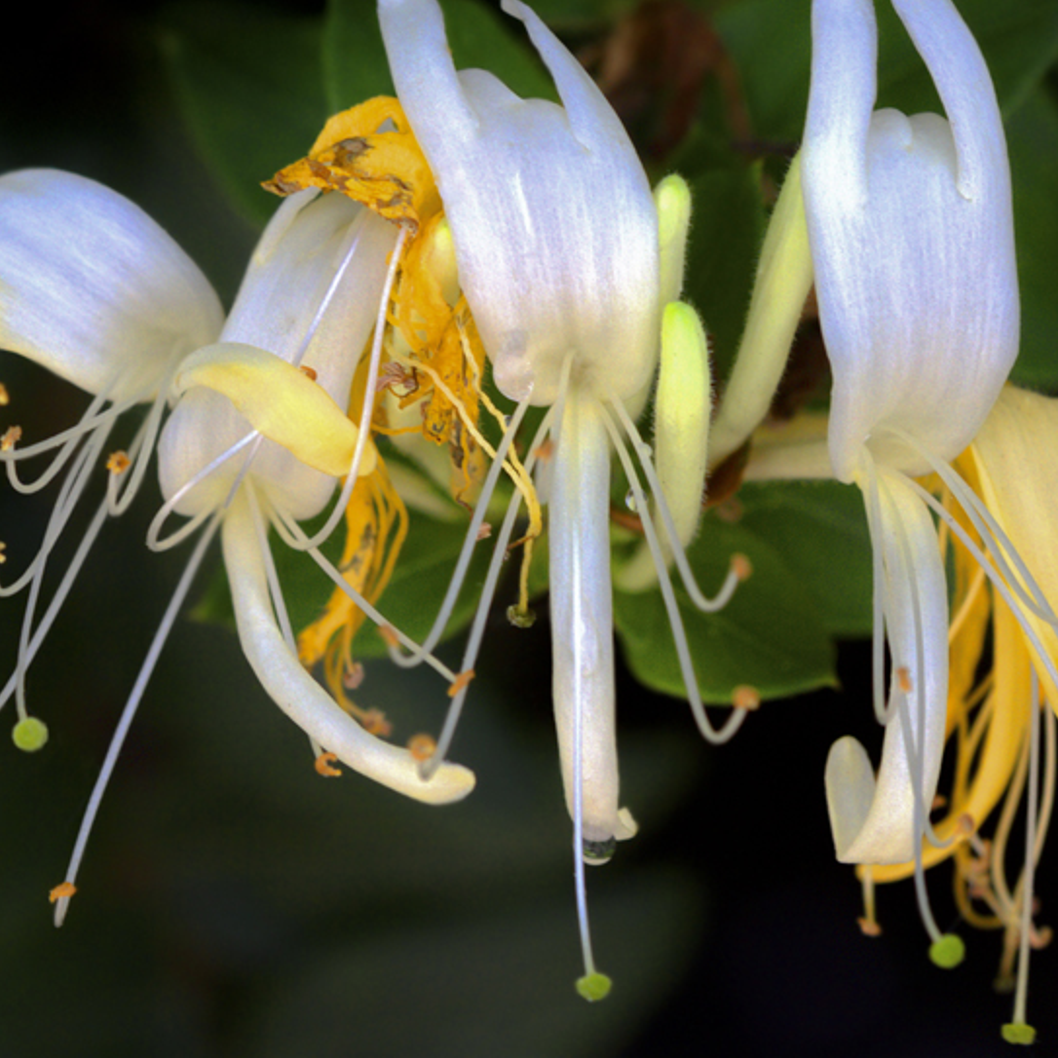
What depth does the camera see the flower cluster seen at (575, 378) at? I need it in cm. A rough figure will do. 8 cm
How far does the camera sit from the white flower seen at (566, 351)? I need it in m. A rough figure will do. 0.08 m
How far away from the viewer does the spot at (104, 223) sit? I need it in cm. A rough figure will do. 8 cm
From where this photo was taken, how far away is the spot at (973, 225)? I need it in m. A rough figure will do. 0.07 m
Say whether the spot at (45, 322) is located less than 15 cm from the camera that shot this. Yes
